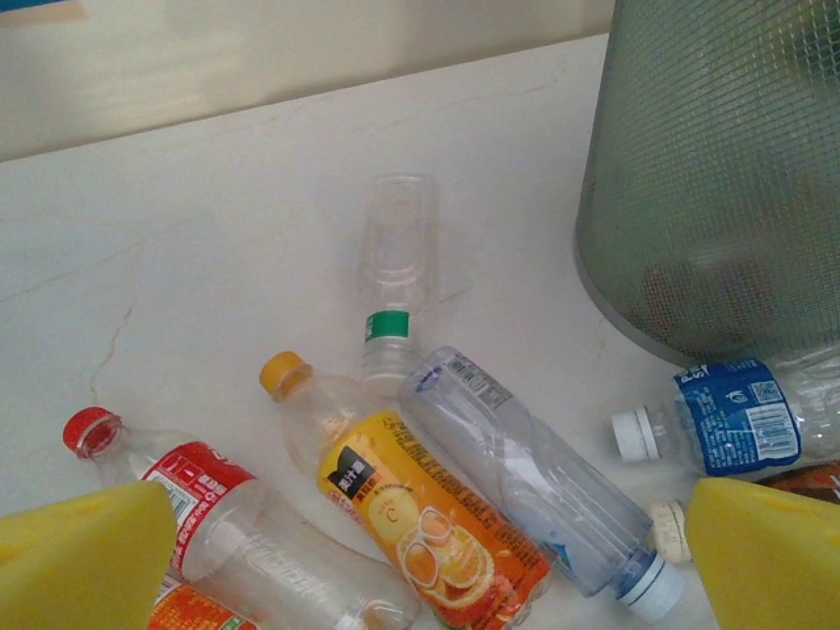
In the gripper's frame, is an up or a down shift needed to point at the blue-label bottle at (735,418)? Down
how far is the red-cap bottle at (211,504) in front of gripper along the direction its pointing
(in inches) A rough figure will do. Approx. 5 in
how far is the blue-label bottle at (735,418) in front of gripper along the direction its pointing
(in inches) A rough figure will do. Approx. 6 in
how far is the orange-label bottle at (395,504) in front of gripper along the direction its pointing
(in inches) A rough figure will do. Approx. 5 in
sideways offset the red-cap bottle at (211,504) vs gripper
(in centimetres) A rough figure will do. 11 cm to the left
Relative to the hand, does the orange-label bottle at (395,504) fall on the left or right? Left
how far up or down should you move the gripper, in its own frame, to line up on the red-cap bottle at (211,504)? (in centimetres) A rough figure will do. 14 cm down
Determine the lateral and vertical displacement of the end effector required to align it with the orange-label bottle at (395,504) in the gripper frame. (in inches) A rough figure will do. 1 in to the left and 5 in down
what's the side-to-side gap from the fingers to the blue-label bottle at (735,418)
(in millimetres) 166 mm to the right
